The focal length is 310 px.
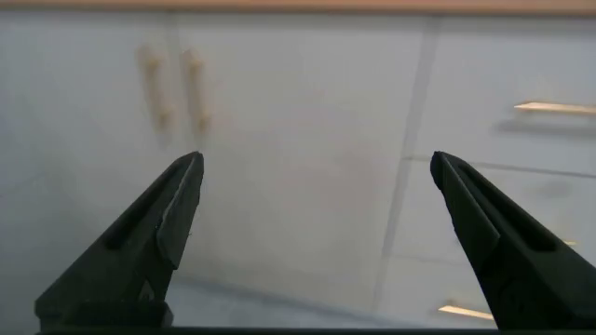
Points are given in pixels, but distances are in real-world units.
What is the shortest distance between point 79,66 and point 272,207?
1.484 ft

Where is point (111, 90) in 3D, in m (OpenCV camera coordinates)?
(-0.353, -0.145, 0.573)

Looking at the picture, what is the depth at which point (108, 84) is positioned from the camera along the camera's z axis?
22.24 inches

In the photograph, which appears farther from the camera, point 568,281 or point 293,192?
point 293,192

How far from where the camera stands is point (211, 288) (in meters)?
0.89

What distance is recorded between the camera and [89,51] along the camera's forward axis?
53.4 cm

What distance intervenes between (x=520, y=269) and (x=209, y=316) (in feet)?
2.90

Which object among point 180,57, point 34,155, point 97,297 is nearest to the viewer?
point 97,297

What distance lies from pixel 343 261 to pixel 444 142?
34.8cm

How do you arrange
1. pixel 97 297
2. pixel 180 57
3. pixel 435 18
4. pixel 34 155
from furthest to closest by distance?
pixel 34 155 > pixel 180 57 > pixel 435 18 > pixel 97 297

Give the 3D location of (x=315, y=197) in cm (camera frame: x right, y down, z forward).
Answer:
(3.6, 6.2, 61.1)

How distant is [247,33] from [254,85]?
0.08 meters

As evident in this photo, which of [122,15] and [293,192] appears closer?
[122,15]

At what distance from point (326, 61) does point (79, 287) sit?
1.482ft

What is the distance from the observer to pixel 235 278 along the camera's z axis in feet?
2.70

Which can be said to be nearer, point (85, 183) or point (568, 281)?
point (568, 281)

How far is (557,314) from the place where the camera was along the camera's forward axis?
2.53 inches

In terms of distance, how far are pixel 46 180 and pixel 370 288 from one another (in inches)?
33.12

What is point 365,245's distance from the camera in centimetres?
65.0

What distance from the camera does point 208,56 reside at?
1.640 feet

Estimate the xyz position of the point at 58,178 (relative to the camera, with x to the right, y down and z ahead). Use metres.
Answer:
(-0.586, 0.028, 0.737)

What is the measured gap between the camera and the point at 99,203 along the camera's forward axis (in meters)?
0.76

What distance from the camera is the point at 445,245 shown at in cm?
60.5
